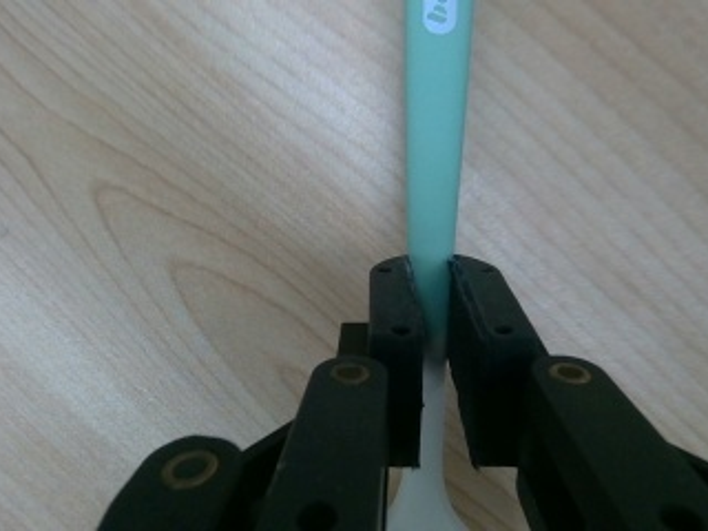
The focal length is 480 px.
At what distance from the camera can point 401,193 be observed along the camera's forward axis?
12.4 centimetres

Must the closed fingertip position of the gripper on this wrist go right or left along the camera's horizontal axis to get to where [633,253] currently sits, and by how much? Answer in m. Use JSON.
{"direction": "right", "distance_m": 0.056}

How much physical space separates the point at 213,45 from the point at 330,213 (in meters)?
0.05

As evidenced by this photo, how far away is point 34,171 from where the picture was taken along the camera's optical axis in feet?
0.42

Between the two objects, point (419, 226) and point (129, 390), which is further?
point (129, 390)

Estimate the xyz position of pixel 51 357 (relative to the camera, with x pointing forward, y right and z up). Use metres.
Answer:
(0.130, -0.078, -0.024)

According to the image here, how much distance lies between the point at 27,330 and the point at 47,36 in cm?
7.6

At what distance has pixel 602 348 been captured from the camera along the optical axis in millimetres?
122

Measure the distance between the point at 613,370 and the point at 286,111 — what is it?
0.11 m

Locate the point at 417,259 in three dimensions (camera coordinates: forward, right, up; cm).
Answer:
(9.9, 1.3, 0.1)

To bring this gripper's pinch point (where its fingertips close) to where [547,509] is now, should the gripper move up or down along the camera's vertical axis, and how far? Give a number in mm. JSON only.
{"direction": "down", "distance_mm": 28}

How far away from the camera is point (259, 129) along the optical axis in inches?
4.96

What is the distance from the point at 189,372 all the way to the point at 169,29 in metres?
0.09

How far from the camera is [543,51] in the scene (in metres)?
0.12

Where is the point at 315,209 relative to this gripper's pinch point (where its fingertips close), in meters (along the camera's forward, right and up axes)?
(0.014, -0.027, 0.021)

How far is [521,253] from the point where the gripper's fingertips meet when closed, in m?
0.03

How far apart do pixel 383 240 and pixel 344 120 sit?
0.03 metres

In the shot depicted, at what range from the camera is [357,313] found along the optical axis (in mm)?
126

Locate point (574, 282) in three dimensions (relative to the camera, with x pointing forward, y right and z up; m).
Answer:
(0.122, 0.058, -0.004)

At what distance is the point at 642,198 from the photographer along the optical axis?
12.0cm

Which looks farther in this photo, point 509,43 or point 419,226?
point 509,43

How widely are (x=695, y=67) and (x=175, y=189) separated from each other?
0.14m

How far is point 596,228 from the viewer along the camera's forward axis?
12.1 cm

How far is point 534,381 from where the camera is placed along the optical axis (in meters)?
0.07
